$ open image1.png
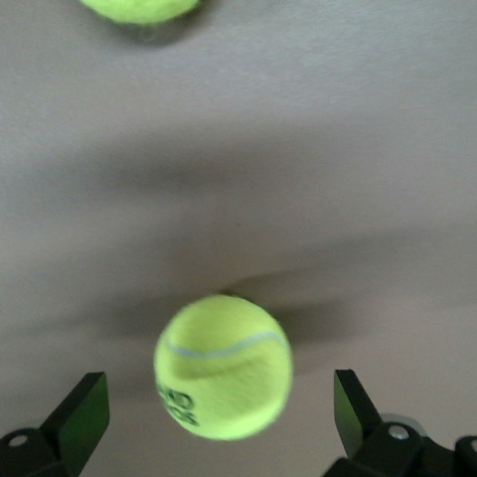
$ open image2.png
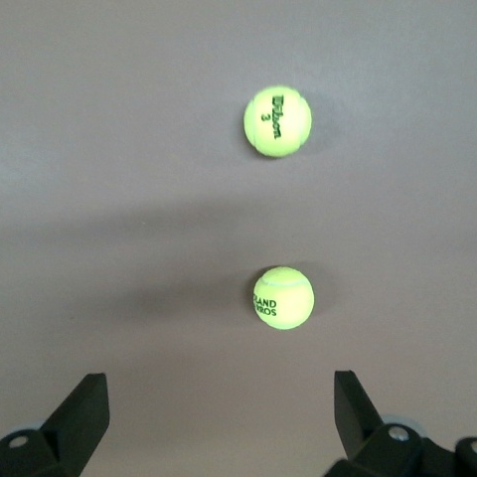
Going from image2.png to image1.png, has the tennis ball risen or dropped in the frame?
dropped
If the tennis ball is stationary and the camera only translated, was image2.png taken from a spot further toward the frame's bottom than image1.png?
yes
